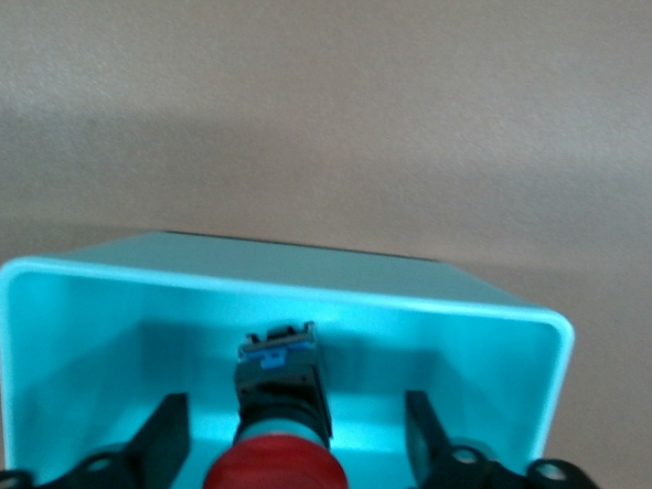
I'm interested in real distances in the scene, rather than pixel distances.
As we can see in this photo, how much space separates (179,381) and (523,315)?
14.6cm

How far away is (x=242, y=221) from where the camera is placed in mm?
173

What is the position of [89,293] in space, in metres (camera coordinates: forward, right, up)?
(0.138, -0.077, -0.016)

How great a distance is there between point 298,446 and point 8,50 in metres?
0.170

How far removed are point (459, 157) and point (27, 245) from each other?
17.7cm

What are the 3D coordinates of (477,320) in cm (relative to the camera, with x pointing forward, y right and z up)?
(15.8, 5.6, -2.8)

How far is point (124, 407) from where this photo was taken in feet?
0.576

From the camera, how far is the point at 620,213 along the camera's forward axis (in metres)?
0.178

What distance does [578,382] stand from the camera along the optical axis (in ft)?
0.643

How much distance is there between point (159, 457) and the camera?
0.126m

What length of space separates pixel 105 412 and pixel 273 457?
0.292ft

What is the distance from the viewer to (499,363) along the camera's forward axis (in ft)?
0.451

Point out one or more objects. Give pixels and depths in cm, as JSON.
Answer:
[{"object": "red button", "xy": [276, 478], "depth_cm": 10.5}]

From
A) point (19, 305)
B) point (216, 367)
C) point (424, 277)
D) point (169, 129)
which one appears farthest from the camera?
point (216, 367)

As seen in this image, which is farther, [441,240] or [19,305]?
[441,240]

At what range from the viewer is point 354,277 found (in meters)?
0.129

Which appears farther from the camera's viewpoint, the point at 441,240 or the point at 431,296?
the point at 441,240

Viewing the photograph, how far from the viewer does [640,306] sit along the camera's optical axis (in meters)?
0.188
